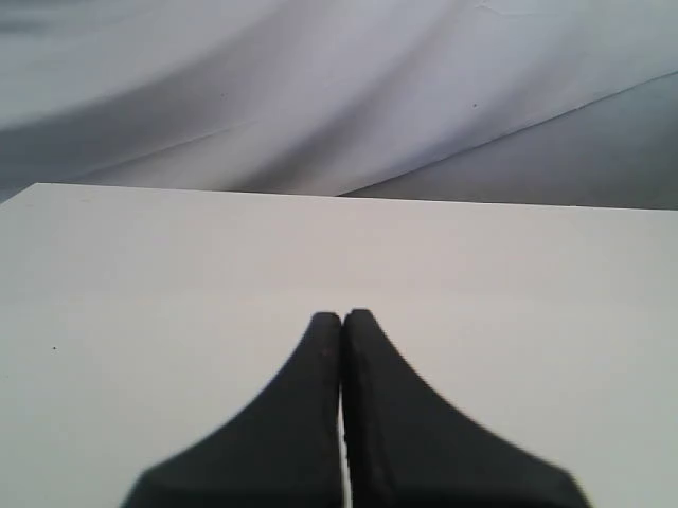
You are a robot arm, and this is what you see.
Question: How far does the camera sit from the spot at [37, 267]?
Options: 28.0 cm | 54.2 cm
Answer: 54.2 cm

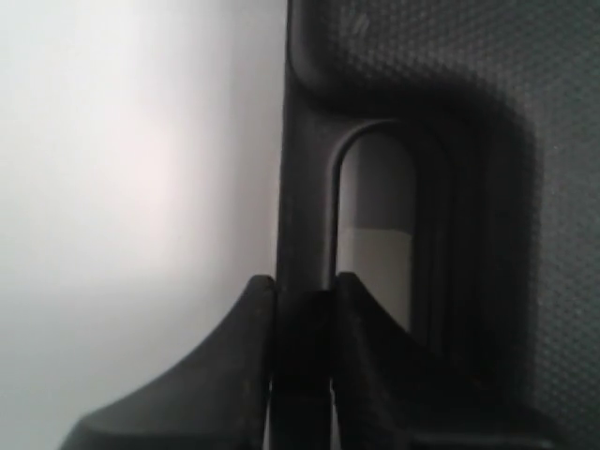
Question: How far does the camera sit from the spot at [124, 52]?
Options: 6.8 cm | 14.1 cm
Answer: 14.1 cm

